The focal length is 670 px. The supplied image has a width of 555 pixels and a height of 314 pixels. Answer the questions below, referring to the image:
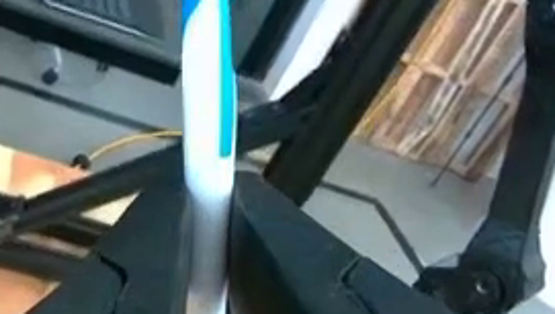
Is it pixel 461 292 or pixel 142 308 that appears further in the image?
pixel 461 292

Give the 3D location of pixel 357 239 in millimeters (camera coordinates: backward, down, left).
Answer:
(-2915, 331, -308)

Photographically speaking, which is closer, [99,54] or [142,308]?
[142,308]

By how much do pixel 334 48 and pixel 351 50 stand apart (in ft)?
0.043

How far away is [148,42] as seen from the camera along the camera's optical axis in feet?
3.063

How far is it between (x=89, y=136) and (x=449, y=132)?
2110mm

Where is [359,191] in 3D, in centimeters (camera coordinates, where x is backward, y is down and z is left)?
(-326.9, 15.5, -35.9)

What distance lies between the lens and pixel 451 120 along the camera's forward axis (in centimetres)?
377.5

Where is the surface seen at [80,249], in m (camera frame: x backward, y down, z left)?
(-0.587, 0.084, 0.177)

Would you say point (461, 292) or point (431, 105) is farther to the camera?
point (431, 105)

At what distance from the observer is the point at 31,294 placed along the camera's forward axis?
53.2 cm

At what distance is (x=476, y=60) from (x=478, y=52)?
0.044 metres

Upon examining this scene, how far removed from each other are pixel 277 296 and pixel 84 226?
1.843ft

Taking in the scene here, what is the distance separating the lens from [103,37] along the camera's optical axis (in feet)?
2.946

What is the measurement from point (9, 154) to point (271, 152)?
28.1 centimetres

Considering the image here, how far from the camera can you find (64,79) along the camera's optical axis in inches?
106.42

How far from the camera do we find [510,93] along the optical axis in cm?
376.9

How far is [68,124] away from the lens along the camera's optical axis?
8.006 ft

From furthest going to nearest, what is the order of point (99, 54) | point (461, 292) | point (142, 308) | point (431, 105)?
point (431, 105)
point (99, 54)
point (461, 292)
point (142, 308)

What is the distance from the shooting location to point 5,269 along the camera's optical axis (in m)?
0.537

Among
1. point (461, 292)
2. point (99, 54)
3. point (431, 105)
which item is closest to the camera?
point (461, 292)

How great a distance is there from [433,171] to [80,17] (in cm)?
330.8

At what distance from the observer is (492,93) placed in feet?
12.299
